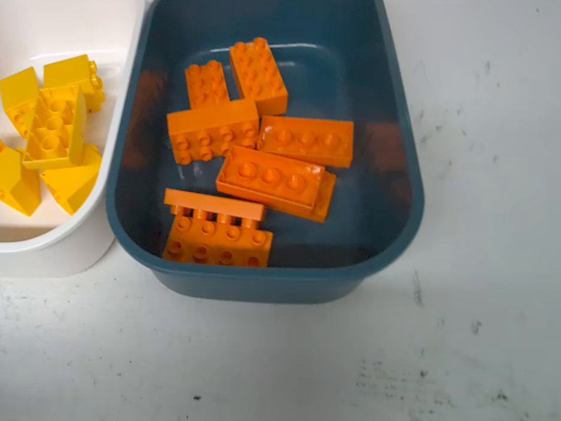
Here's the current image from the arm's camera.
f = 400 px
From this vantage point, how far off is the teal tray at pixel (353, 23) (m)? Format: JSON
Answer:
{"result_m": 0.330}
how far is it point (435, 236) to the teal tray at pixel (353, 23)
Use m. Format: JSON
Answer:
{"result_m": 0.157}
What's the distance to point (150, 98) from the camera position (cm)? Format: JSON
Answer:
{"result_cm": 28.3}
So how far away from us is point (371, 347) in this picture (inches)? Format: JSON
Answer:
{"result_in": 9.7}
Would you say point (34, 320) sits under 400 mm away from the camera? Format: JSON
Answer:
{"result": true}
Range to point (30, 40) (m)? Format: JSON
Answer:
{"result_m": 0.340}
